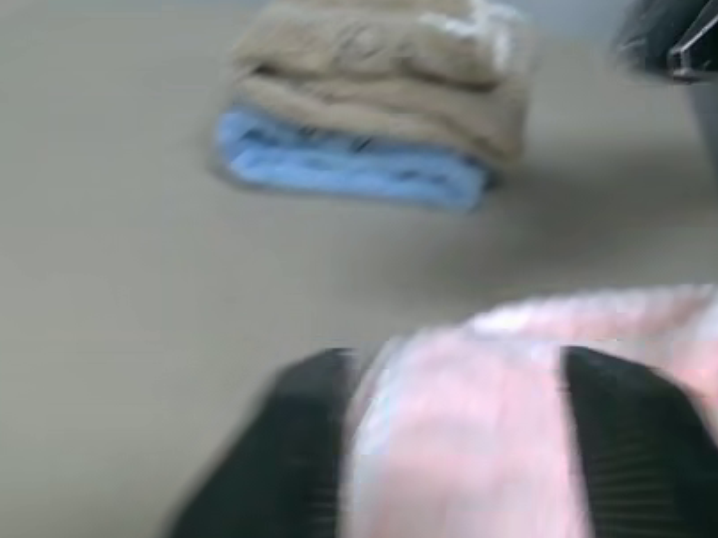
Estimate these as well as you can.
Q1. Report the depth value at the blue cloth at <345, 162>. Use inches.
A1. 15.6 inches

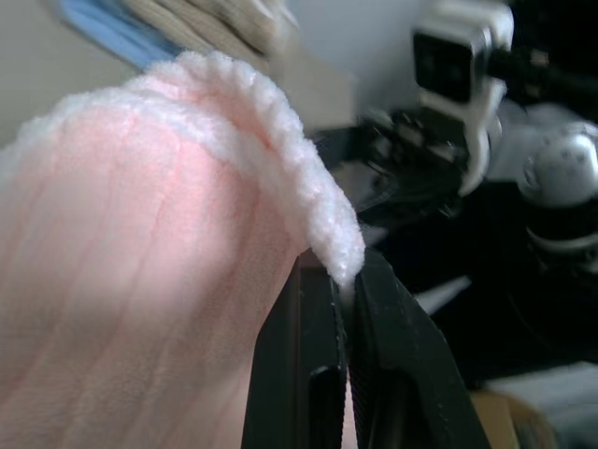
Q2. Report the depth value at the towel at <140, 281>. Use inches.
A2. 4.1 inches

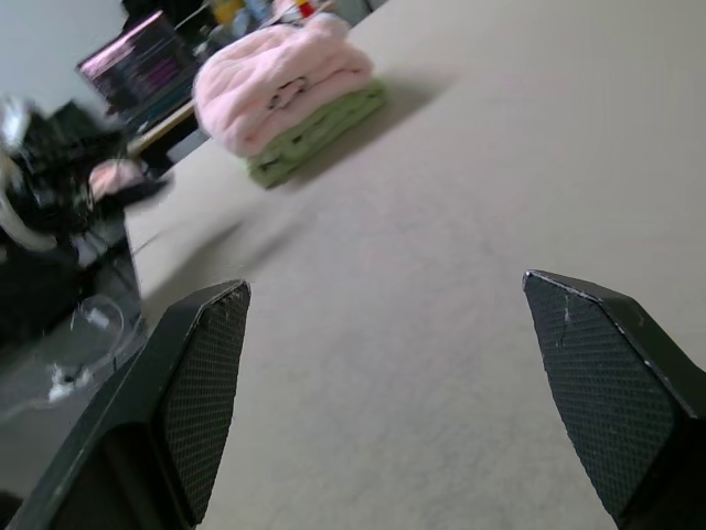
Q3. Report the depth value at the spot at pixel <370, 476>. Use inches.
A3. 7.1 inches

